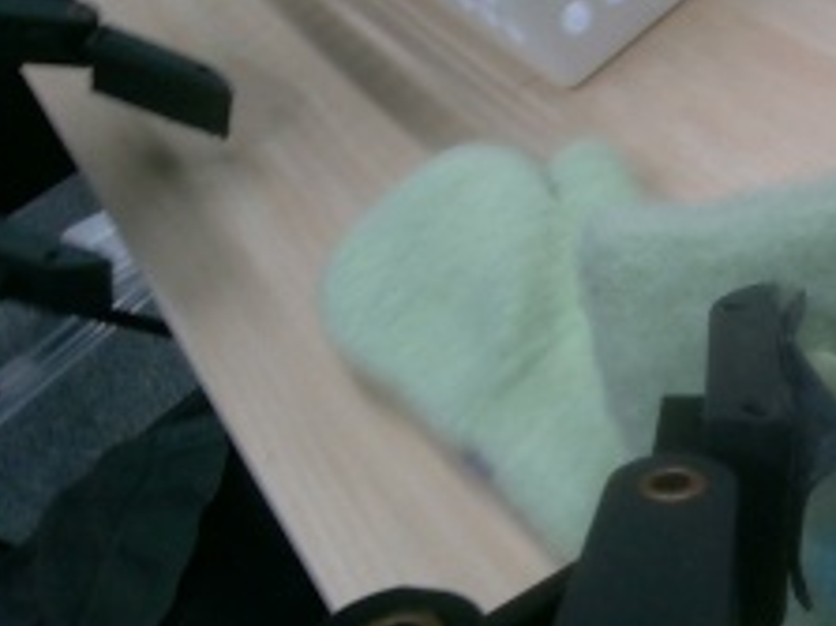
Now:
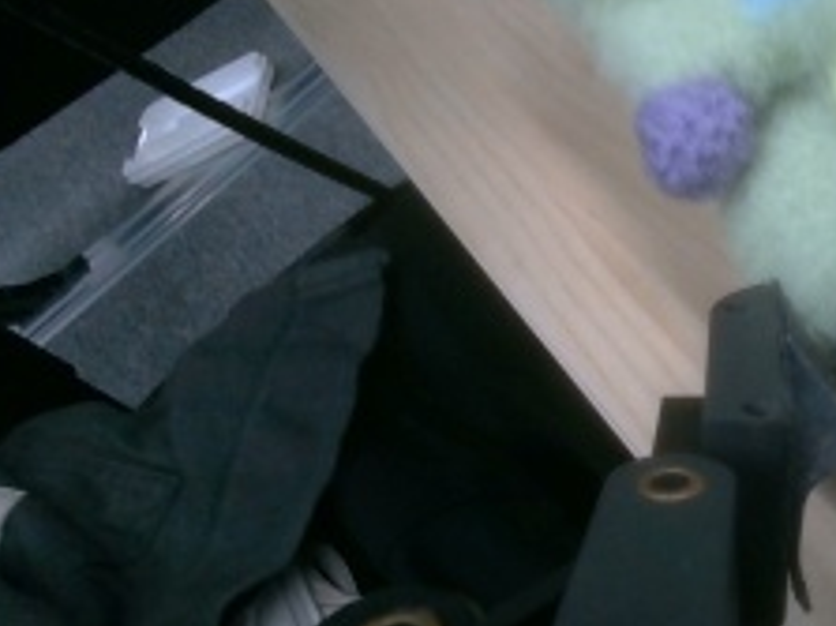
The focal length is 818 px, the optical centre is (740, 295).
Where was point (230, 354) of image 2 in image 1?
[95, 504]
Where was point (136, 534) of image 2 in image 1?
out of view
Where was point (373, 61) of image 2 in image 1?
[193, 293]
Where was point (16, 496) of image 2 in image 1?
out of view
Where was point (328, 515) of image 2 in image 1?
out of view
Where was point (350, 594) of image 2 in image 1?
out of view
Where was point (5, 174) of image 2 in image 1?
out of view
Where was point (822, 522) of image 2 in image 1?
out of view
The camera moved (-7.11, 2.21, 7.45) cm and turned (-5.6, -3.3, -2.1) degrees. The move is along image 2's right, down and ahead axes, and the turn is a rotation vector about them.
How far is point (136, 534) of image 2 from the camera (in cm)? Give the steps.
Match in image 1: out of view, so can't triangulate
Depth ~ 24.3 cm
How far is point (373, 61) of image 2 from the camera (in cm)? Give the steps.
Match in image 1: (193, 293)
Lens distortion: small
Corrected for the turn = (193, 293) rotated by (5.6, 3.3, 2.1) degrees = (258, 196)
Parallax in y = 196 - 61 = 135 px
Pixels from centre = 196 - 295 = -99 px
Depth = (focal length * move down - pixels from centre * move ahead) / parallax = (818 * 2.21 - (-99) * 7.45) / 135 = (1807.78 - (-737.55)) / 135 = 2545.33 / 135 = 18.9 cm
